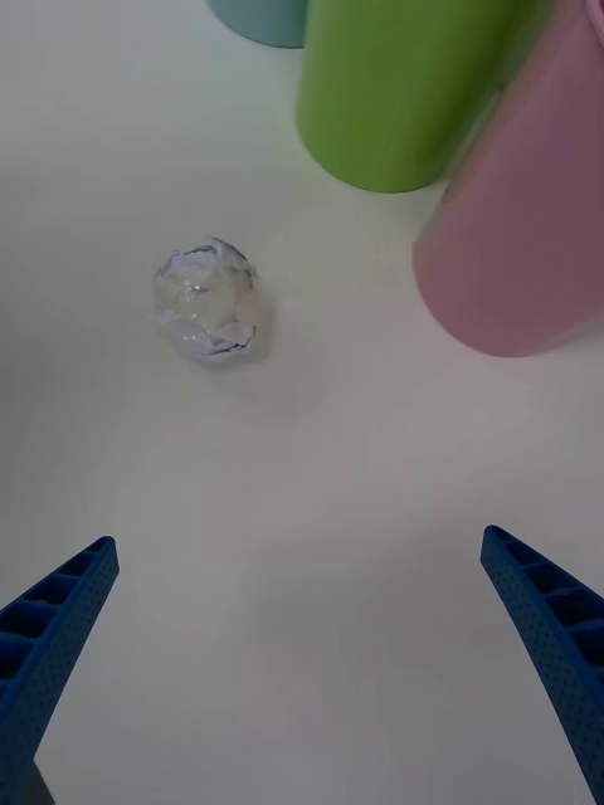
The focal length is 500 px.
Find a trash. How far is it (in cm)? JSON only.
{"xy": [210, 299], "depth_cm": 30.8}
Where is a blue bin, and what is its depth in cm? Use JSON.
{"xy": [279, 23], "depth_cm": 42.6}
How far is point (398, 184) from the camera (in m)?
0.416
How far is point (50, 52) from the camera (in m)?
0.415
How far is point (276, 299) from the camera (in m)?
0.387
